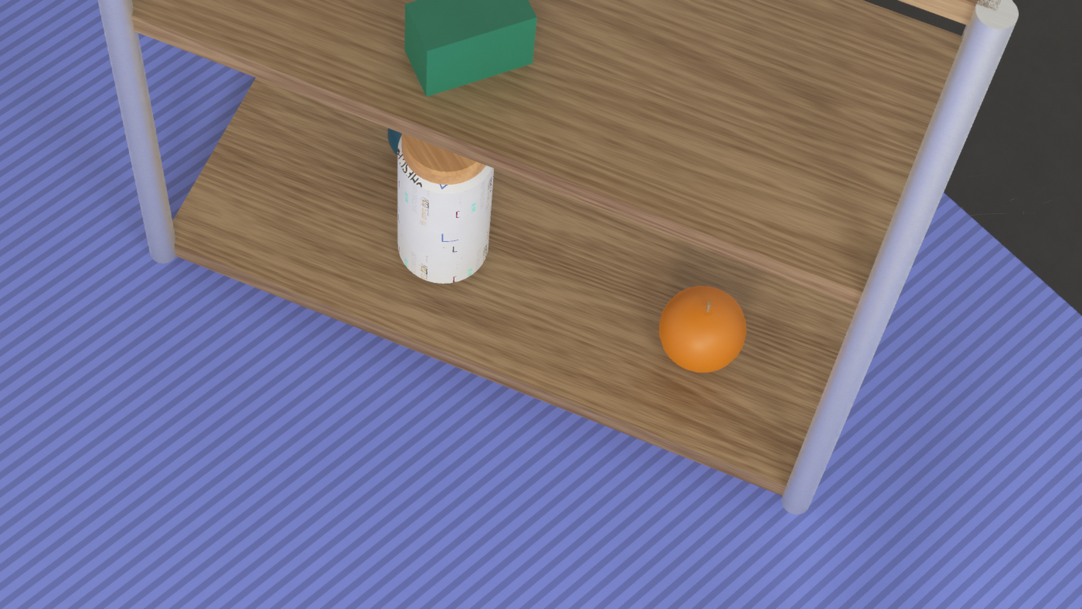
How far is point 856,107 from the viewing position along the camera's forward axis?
1297 mm

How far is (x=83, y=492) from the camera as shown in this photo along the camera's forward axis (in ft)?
4.812

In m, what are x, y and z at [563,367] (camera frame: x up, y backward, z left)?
(-0.044, -1.514, -0.015)

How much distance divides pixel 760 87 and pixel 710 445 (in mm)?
299

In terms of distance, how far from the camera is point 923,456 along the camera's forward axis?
1516mm

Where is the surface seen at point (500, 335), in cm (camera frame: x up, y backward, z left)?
(-2.2, -152.3, 2.9)

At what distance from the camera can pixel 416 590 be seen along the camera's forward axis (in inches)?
56.98

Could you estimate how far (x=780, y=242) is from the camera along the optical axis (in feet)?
4.098

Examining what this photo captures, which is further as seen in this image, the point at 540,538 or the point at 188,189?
the point at 188,189

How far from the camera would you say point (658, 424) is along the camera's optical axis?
58.95 inches

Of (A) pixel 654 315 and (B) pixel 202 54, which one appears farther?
(A) pixel 654 315

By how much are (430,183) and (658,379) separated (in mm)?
224

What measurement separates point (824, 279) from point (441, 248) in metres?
0.341

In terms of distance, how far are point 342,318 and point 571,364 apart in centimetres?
16.7

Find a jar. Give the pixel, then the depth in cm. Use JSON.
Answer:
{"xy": [442, 211], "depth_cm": 144.6}

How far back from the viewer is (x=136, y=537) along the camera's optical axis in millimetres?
1454

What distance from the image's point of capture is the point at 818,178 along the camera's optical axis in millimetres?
1271

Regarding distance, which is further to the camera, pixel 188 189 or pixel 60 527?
pixel 188 189
